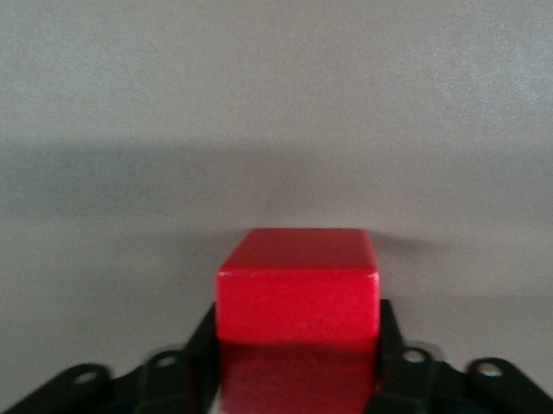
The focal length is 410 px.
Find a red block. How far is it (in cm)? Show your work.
Position in the image: (298, 290)
Edges: (216, 321), (378, 321)
Apparent size = 378 - 216 = 162 px
Actual size ≈ 4.9 cm
Distance = focal length · actual size / apparent size = 410 · 4.9 / 162 = 12.4 cm
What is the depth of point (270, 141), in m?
0.165
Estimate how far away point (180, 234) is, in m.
0.169
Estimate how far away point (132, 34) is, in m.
0.161
